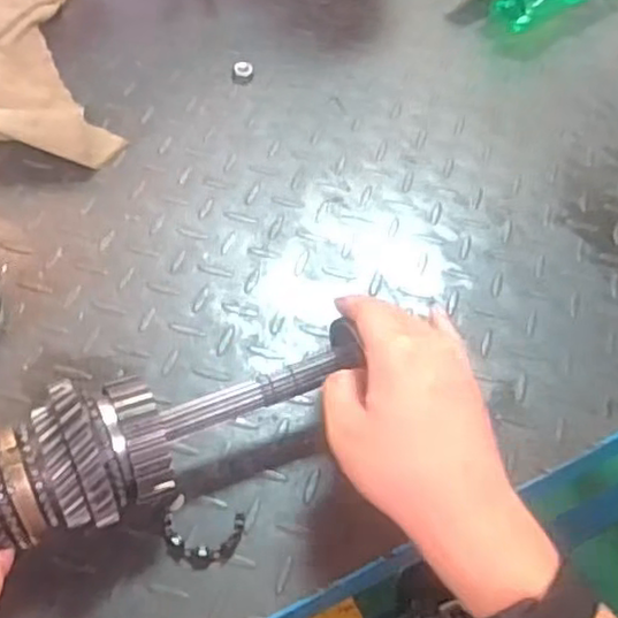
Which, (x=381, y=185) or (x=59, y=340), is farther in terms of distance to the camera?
(x=381, y=185)

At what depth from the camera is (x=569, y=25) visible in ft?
2.58

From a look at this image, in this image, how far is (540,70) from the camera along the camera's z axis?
29.19 inches

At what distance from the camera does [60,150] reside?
22.41 inches

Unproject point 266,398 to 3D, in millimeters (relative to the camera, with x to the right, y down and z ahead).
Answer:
(-25, 51, 436)

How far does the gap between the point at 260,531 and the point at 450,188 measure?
32.6cm

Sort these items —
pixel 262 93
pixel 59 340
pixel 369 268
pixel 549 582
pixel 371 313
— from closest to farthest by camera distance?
1. pixel 549 582
2. pixel 371 313
3. pixel 59 340
4. pixel 369 268
5. pixel 262 93

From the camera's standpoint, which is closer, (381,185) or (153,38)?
(381,185)

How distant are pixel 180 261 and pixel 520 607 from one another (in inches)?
12.63

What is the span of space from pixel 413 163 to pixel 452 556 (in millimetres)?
366

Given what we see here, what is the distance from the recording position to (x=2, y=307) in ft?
1.65

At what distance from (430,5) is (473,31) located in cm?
5.3

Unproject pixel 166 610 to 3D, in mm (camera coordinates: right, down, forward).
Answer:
(-75, 159, 396)

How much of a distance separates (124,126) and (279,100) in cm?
13.6

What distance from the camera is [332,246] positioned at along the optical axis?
57.2cm

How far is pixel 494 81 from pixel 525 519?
1.564ft

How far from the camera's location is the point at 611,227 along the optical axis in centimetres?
61.6

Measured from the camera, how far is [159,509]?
42.5 centimetres

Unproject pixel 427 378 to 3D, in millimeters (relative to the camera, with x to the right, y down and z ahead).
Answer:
(59, 34, 384)

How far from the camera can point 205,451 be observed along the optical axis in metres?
0.46

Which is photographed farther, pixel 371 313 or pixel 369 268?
pixel 369 268

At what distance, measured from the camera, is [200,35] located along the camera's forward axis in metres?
0.73

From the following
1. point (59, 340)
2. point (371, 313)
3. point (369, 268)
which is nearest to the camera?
point (371, 313)
